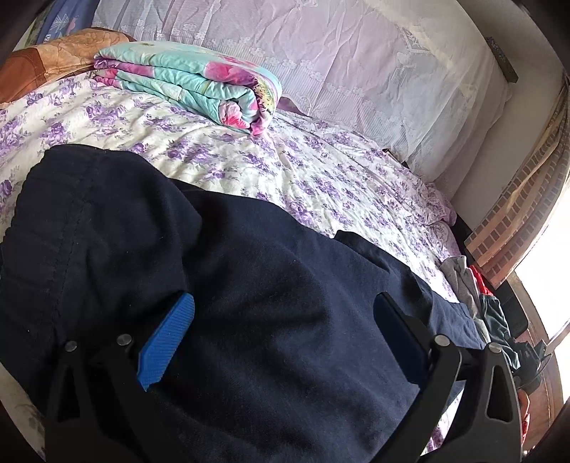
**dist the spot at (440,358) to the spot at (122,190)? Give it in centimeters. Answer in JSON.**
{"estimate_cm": 15.4}

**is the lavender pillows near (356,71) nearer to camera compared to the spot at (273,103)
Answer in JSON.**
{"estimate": false}

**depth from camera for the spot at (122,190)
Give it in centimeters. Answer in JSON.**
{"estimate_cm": 8.7}

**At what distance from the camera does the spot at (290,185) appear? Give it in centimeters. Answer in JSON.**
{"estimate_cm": 33.8}

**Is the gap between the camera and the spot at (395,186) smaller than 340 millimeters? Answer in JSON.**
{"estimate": false}

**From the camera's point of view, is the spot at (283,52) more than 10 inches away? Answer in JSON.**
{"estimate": true}

